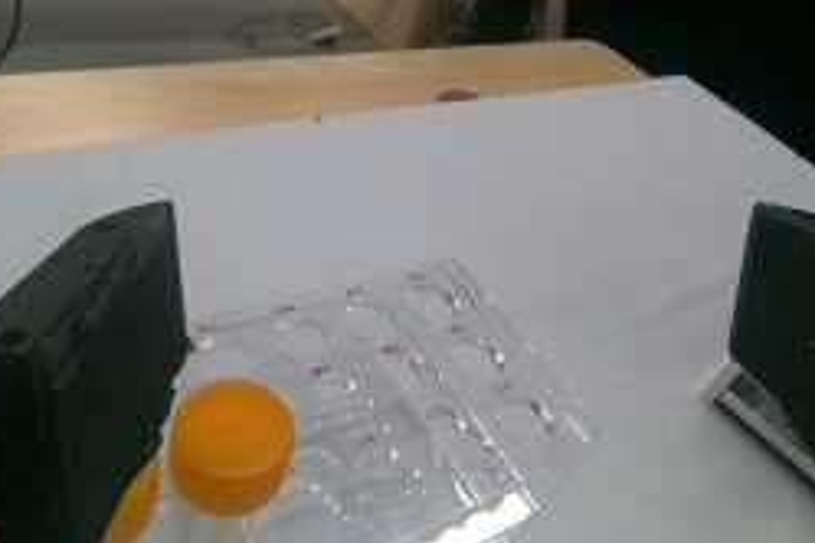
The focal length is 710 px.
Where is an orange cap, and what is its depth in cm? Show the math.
Position in the image: (234, 423)
Endpoints: (230, 381), (230, 515)
Apparent span = 515 - 381 = 134 px
Physical span ~ 2.2 cm
Distance from the camera = focal length * physical span / apparent span = 710 * 2.2 / 134 = 11.7 cm
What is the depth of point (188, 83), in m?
0.461
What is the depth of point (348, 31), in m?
2.112
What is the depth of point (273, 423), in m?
0.123
